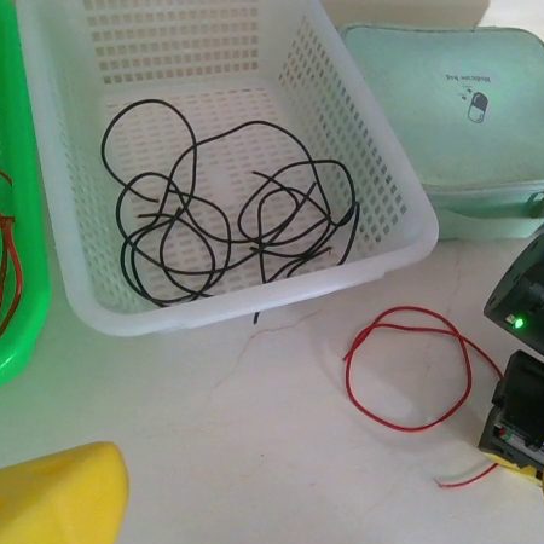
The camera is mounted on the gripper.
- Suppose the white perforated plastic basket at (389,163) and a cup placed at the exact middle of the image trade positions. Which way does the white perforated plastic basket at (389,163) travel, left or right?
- left
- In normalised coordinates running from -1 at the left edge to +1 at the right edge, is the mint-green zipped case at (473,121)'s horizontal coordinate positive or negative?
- positive
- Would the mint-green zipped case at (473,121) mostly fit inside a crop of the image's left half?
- no
